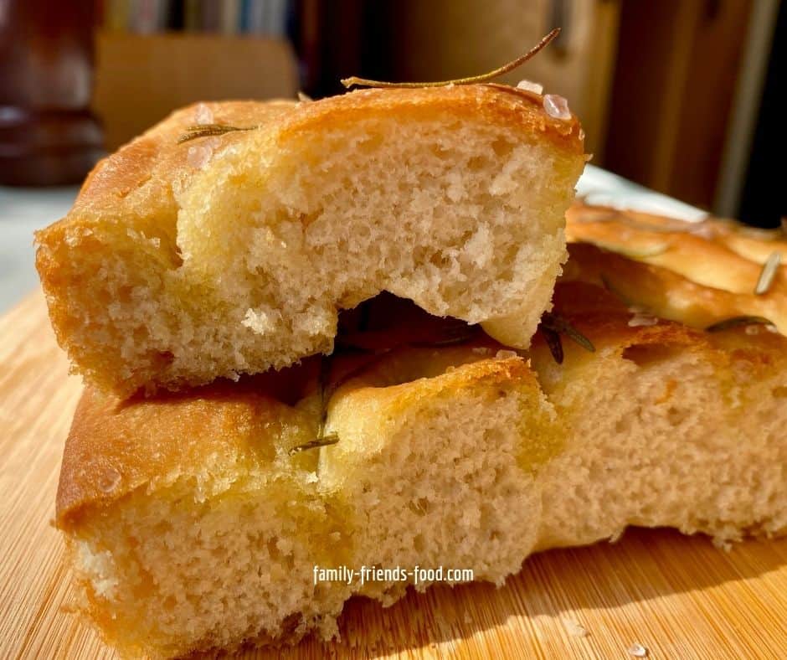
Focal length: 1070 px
Checking: how far is the spot at <49, 460> from my camera right now? Roughly is fine. ~7 inches
From this vantage point, how far off is the rosemary sprig seen at <457, 81>? Roughly is fine. ~6 inches
Tell me the distance between the camera and the focaccia bread seen at <309, 227>. Roughly is fine. ~5 inches
How far back from the lens is the spot at <524, 114>? Roughly is fine. ~5 inches
What's the distance to the spot at <246, 435> from the camera position? Roughly is fine. ~5 inches
How far does the rosemary sprig seen at <457, 81> sit from the spot at <391, 276>? Roughly is fine. ~1 inch
Please report the distance between the lens and the spot at <391, 276>. Roughly is fine. ~5 inches
